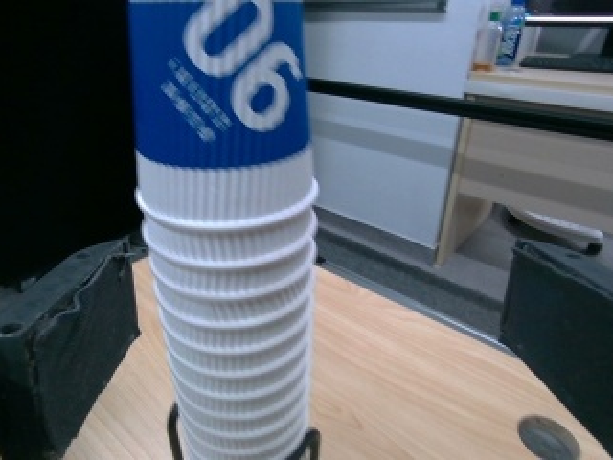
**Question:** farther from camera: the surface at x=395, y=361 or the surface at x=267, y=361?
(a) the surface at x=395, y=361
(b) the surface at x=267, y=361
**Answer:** (a)

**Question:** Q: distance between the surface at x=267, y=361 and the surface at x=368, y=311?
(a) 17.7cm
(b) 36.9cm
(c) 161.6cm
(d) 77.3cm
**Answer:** (b)

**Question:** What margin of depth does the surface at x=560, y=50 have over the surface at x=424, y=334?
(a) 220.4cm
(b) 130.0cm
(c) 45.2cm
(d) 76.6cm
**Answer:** (b)

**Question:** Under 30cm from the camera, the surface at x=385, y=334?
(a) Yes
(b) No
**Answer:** (b)

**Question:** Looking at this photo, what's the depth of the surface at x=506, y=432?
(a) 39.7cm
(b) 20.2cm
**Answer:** (a)

